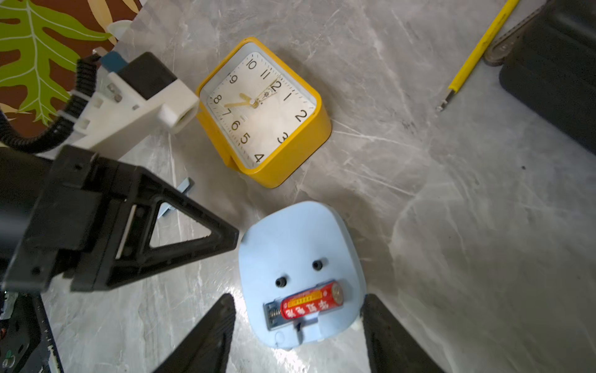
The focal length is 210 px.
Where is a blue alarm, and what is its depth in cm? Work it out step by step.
Location: (290, 239)
Edges: (242, 290), (359, 258)
Apparent size = √((359 − 242)² + (290 − 258)²) = 121 px
Physical size ≈ 9.2 cm
Distance from the camera = focal length × physical size / apparent size = 210 × 9.2 / 121 = 16.0 cm
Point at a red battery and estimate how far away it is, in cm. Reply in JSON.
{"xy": [311, 303], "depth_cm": 13.4}
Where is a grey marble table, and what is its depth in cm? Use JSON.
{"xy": [451, 225], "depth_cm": 16.2}
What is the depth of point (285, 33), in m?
0.28
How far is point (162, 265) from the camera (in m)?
0.13
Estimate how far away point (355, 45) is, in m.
0.24
